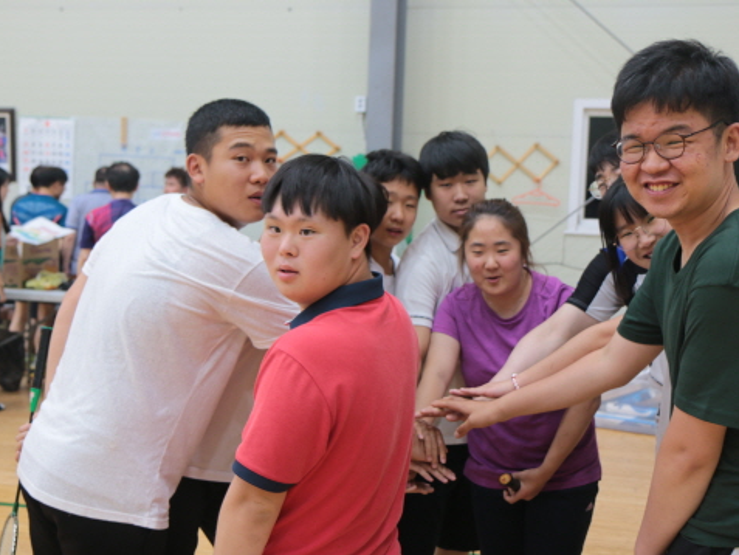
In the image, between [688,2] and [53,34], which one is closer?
[688,2]

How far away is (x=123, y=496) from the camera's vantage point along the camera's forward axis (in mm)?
1453

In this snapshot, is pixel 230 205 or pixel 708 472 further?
pixel 230 205

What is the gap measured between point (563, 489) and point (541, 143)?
4.97 meters

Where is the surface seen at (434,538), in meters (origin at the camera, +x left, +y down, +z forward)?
(-0.17, 0.70, 2.14)

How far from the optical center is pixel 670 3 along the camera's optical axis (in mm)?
6262

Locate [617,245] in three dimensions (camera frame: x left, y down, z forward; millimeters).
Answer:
(-608, -78, 1955)

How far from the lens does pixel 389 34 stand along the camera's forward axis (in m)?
6.57

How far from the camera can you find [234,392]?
5.51 feet

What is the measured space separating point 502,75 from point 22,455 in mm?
5689

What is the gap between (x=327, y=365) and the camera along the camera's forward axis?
1.12 m

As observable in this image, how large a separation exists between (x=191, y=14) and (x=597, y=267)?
604cm

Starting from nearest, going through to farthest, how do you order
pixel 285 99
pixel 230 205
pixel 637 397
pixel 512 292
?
pixel 230 205, pixel 512 292, pixel 637 397, pixel 285 99

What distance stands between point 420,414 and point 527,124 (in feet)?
17.0

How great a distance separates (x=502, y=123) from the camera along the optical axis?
21.7 feet

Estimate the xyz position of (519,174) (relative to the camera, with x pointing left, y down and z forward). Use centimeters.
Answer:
(-125, -86, 662)

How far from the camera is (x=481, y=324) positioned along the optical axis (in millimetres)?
2079

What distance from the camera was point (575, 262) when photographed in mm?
6561

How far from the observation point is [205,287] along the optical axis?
1443mm

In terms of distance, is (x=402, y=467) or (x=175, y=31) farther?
(x=175, y=31)

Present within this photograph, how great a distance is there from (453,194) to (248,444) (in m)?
1.33

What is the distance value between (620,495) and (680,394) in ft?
10.0

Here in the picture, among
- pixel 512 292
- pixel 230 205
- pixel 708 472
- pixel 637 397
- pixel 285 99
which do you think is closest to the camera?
pixel 708 472
